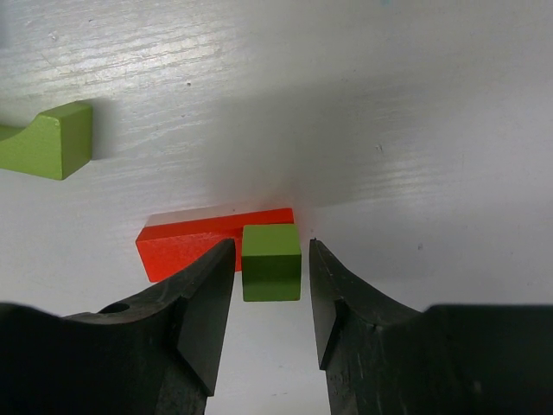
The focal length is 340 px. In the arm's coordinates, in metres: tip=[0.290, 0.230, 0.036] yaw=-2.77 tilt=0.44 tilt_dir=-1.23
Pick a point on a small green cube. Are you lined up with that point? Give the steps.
Small green cube: at (271, 252)
Going straight down, the gripper lands at: (270, 248)
Error right in the picture ~ 0.001 m
Error up in the picture ~ 0.004 m
Picture right, in the arm's axes = (cos(yaw), sin(yaw)) = (cos(-2.77), sin(-2.77)) = (-0.932, -0.363)
Picture up, in the arm's axes = (-sin(yaw), cos(yaw)) = (0.363, -0.932)
Move = error right * picture right + error up * picture up = 0.001 * (-0.932, -0.363) + 0.004 * (0.363, -0.932) = (0.001, -0.004) m
Goal = tip + move = (0.290, 0.230) + (0.001, -0.004) = (0.291, 0.226) m
Distance to move = sqrt(0.001**2 + (-0.004)**2) = 0.004 m
Lined up (within 0.02 m)? 0.004 < 0.02, so yes
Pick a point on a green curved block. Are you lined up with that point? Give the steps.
Green curved block: at (50, 149)
Going straight down, the gripper lands at: (270, 248)
Error right in the picture ~ -0.082 m
Error up in the picture ~ 0.046 m
Picture right, in the arm's axes = (cos(yaw), sin(yaw)) = (cos(-2.77), sin(-2.77)) = (-0.932, -0.363)
Picture up, in the arm's axes = (-sin(yaw), cos(yaw)) = (0.363, -0.932)
Move = error right * picture right + error up * picture up = -0.082 * (-0.932, -0.363) + 0.046 * (0.363, -0.932) = (0.093, -0.013) m
Goal = tip + move = (0.290, 0.230) + (0.093, -0.013) = (0.383, 0.217) m
Distance to move = sqrt(0.093**2 + (-0.013)**2) = 0.094 m
Lined up (within 0.02 m)? 0.094 >= 0.02, so no
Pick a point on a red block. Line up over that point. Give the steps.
Red block: at (169, 246)
Going straight down, the gripper lands at: (270, 248)
Error right in the picture ~ -0.048 m
Error up in the picture ~ -0.006 m
Picture right, in the arm's axes = (cos(yaw), sin(yaw)) = (cos(-2.77), sin(-2.77)) = (-0.932, -0.363)
Picture up, in the arm's axes = (-sin(yaw), cos(yaw)) = (0.363, -0.932)
Move = error right * picture right + error up * picture up = -0.048 * (-0.932, -0.363) + (-0.006) * (0.363, -0.932) = (0.043, 0.023) m
Goal = tip + move = (0.290, 0.230) + (0.043, 0.023) = (0.333, 0.253) m
Distance to move = sqrt(0.043**2 + 0.023**2) = 0.049 m
Lined up before the move (within 0.02 m)? 0.049 >= 0.02, so no
